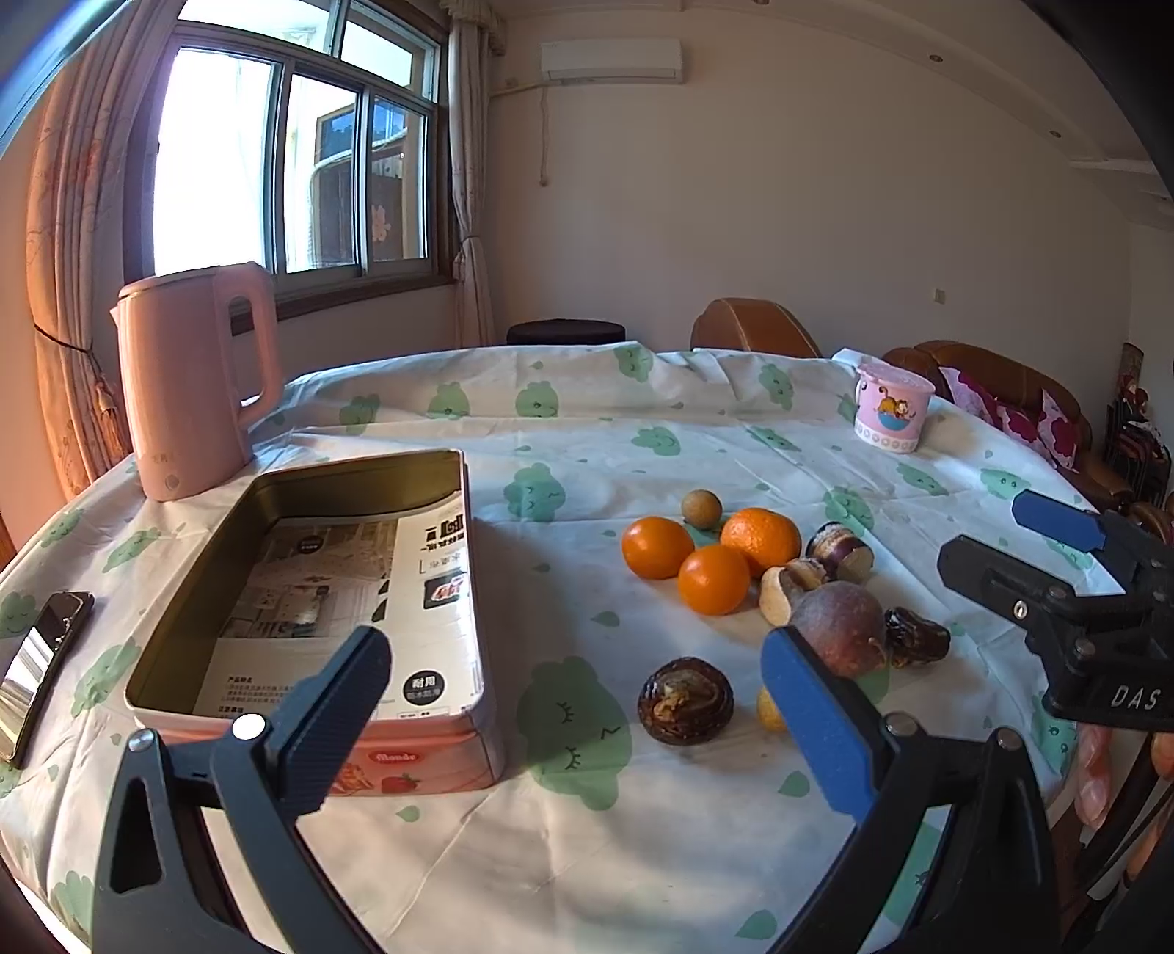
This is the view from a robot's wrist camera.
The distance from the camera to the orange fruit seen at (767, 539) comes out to 21.8 cm.
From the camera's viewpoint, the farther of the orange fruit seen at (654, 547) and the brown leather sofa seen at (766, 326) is the brown leather sofa.
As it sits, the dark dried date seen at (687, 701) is 2.2 cm tall.
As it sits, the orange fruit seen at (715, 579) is 2.8 cm tall.
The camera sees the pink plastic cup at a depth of 39.1 cm.
